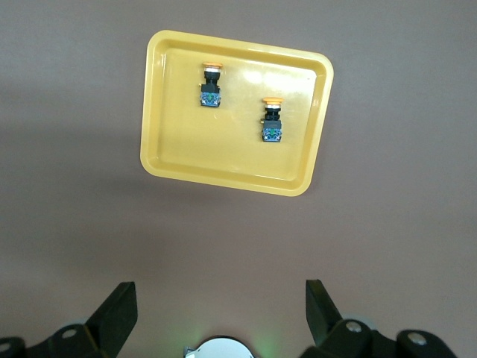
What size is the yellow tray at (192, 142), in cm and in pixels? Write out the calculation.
True size: about 33.2 cm
Opposite edges: (144, 100), (322, 127)
Apparent size = sqrt((322 - 144)^2 + (127 - 100)^2) = 180 px
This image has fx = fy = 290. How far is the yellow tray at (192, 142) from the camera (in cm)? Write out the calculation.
Distance = focal length * true size / apparent size = 290 * 33.2 / 180 = 53.5 cm
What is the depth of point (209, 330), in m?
0.680
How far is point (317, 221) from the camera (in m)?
0.601
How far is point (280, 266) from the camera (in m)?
0.630
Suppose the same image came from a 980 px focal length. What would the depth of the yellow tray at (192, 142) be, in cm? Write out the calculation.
Distance = focal length * true size / apparent size = 980 * 33.2 / 180 = 180.8 cm
